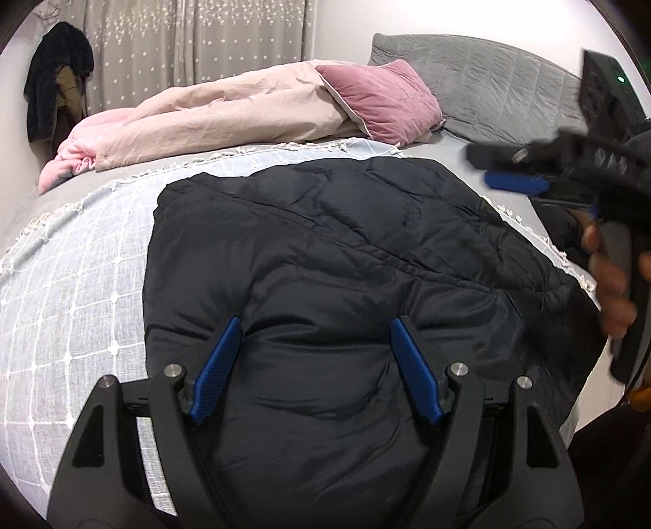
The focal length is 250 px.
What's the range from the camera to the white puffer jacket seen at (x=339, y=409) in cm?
white puffer jacket not visible

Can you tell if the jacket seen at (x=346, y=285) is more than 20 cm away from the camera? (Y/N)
N

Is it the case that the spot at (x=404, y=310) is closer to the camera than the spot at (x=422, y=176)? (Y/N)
Y

